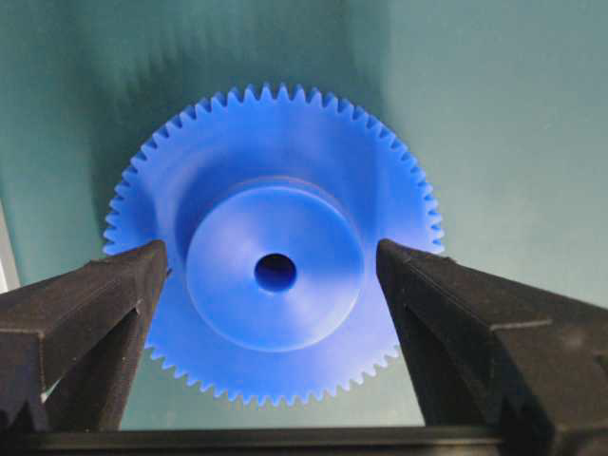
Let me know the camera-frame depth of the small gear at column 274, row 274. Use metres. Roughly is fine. 0.18 metres
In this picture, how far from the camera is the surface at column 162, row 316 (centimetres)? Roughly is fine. 19 centimetres
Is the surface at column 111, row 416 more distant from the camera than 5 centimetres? yep
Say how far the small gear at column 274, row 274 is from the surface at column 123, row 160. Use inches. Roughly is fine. 2 inches
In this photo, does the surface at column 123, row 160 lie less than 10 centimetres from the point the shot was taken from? nope
